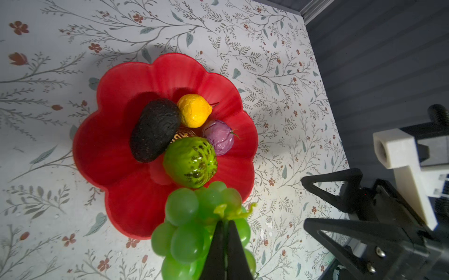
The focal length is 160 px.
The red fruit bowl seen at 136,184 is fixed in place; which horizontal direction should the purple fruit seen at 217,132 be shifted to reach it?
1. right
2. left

2. left

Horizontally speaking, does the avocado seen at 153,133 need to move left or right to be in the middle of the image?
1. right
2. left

1. right

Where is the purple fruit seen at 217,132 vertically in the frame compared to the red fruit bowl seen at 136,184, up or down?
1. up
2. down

1. up

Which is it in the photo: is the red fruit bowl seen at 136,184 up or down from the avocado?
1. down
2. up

1. down

